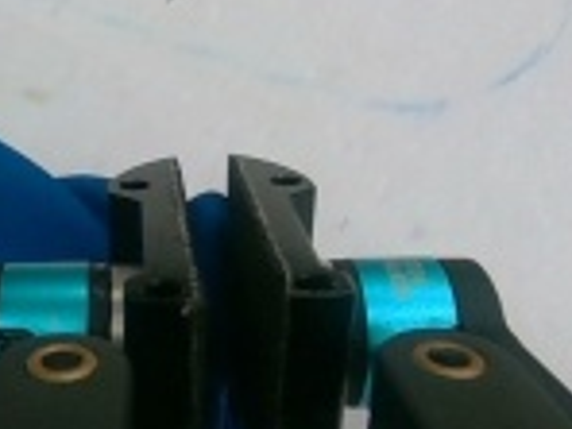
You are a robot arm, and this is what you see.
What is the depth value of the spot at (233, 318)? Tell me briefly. 10.0cm, roughly.
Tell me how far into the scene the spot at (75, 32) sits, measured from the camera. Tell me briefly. 17.6cm or so.
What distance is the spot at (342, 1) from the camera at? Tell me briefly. The camera is 18.5cm from the spot at (342, 1).
